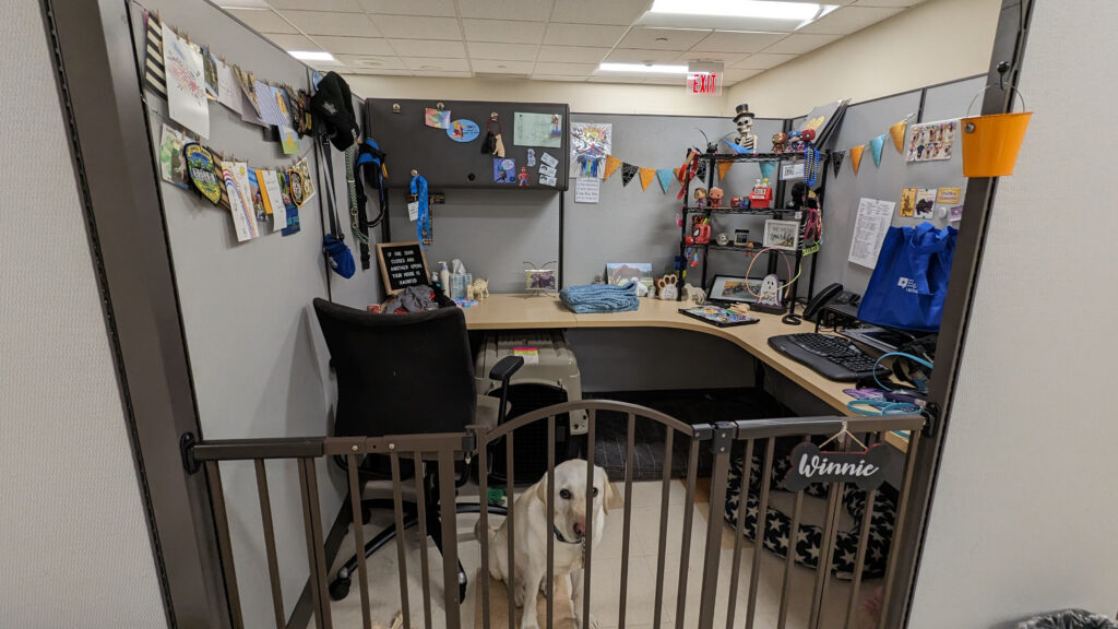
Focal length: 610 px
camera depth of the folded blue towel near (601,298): 100.1 in.
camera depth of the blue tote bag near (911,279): 72.3 in.
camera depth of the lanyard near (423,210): 100.2 in.
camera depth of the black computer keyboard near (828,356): 75.6 in.
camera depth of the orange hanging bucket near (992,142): 43.4 in.
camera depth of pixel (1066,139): 45.8 in.
